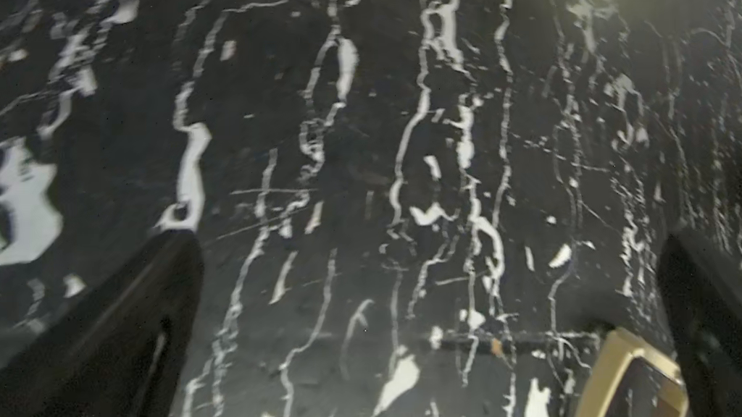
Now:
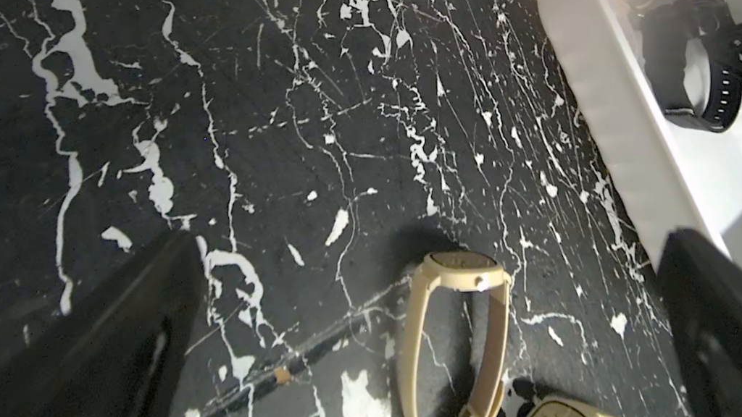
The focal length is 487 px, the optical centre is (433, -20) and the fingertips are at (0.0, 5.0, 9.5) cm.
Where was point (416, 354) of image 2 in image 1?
[603, 408]
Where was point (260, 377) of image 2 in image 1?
[483, 337]
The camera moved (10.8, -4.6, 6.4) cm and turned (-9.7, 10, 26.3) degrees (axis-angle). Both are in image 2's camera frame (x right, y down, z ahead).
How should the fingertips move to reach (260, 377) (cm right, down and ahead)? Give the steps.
In image 1: (483, 337)
Lens distortion: small
With the camera's turn undone = (483, 337) rotated by (9.7, -10, -26.3) degrees = (518, 186)
Shift in x = 518 − 260 = 258 px
Pixels from centre = 518 − 433 = 85 px
Depth = (focal length × move right − pixels from centre × move ahead) / shift = (487 × 10.8 − 85 × 6.4) / 258 = (5259.6 − 544) / 258 = 4715.6 / 258 = 18.3 cm
Right of the camera ≈ -6.5 cm
Down from the camera ≈ 14.0 cm
Offset = (right, down, depth) − fingertips = (-6.5, 14.0, 18.3) − (0.0, 5.0, 9.5) = (-6.5, 9.0, 8.8) cm
Between the fingers? no
